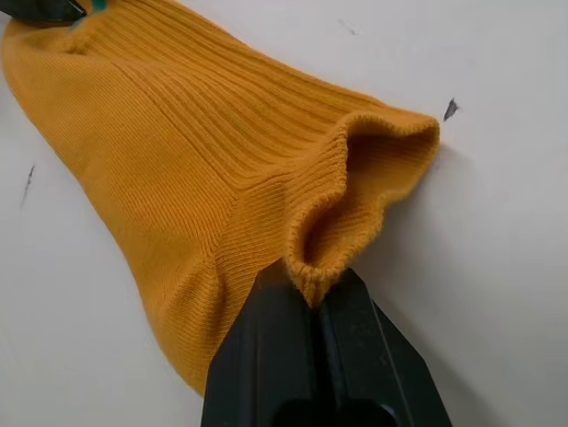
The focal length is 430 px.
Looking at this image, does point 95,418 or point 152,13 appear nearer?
point 95,418

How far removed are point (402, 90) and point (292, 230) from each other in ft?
0.198

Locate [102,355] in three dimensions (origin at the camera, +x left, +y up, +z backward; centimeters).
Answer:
(5.1, -4.0, -11.7)

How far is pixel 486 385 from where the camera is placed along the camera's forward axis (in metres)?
0.088

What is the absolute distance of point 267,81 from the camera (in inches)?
5.16

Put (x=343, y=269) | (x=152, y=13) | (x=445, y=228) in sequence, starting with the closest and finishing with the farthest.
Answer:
(x=343, y=269), (x=445, y=228), (x=152, y=13)

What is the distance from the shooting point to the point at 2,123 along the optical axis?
17.8cm

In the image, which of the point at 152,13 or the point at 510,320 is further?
the point at 152,13

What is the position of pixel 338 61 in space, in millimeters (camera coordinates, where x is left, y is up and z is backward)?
(-17, 48, -137)

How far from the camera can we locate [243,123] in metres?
0.124

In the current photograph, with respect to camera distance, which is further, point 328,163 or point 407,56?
point 407,56

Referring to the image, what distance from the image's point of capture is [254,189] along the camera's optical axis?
0.110m

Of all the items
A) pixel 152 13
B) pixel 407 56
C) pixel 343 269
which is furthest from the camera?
pixel 152 13

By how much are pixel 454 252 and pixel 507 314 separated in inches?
0.66

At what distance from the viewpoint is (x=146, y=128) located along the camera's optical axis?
0.444ft

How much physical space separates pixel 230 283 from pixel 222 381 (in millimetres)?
43

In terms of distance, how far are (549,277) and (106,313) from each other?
0.374 ft

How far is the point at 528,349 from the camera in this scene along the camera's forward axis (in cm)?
8.9

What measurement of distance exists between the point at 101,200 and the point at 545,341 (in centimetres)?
12.6

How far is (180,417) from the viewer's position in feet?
0.334

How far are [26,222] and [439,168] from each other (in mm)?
138

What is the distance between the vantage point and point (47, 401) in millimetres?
116

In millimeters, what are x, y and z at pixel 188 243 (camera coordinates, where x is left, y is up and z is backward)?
(25, -8, -111)
